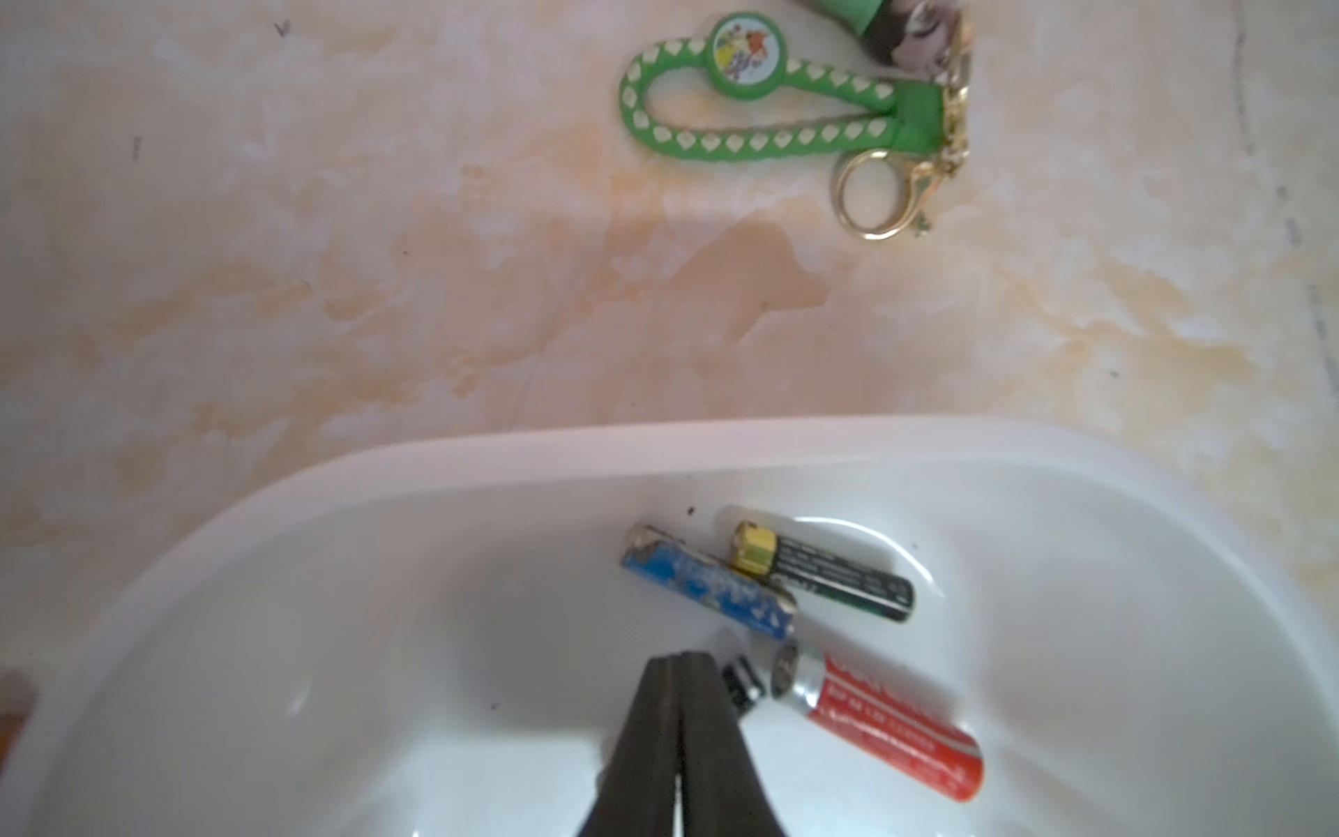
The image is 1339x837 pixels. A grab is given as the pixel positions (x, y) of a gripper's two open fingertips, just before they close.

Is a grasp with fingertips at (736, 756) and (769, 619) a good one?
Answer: No

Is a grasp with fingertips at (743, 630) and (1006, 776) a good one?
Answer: No

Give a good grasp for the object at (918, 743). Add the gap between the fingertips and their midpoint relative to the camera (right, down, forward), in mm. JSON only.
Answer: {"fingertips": [[872, 792], [905, 656]], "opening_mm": 31, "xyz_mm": [52, 71, 115]}

